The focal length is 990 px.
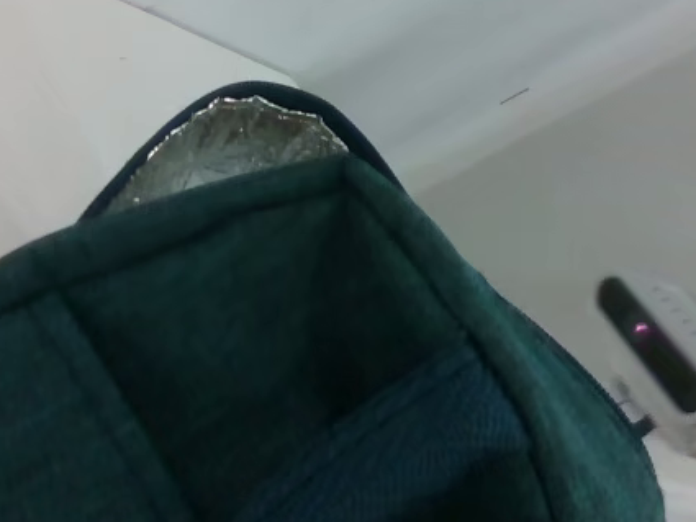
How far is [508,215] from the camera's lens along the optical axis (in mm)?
1656

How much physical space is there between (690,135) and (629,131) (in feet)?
0.301

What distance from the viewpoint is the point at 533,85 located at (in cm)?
129.0

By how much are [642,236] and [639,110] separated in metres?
0.202

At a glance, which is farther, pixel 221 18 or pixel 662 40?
pixel 662 40

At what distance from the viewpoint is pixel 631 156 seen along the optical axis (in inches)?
63.47

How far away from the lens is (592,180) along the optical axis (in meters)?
1.627

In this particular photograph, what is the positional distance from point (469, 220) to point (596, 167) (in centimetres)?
22.1

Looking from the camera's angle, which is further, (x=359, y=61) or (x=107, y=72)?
(x=359, y=61)

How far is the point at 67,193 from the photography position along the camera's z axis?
452 millimetres

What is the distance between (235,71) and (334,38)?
112mm

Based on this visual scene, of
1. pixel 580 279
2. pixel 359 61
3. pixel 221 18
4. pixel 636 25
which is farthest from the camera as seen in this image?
pixel 580 279

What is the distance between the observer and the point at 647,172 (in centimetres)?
161.1

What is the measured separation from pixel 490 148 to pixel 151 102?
1.079 m

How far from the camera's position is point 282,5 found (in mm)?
711

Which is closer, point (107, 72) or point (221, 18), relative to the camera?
point (107, 72)

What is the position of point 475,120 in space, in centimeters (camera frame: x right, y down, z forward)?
(17.1, -18.9, 133.5)

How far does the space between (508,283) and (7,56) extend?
50.85 inches

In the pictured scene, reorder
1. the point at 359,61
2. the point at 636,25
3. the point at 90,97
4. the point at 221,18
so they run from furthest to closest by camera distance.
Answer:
1. the point at 636,25
2. the point at 359,61
3. the point at 221,18
4. the point at 90,97

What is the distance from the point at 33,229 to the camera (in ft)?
1.361

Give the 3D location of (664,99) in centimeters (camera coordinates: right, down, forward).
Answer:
(50.0, -25.7, 159.3)

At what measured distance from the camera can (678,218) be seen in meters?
1.612

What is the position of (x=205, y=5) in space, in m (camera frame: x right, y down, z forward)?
(-0.094, -0.170, 0.659)
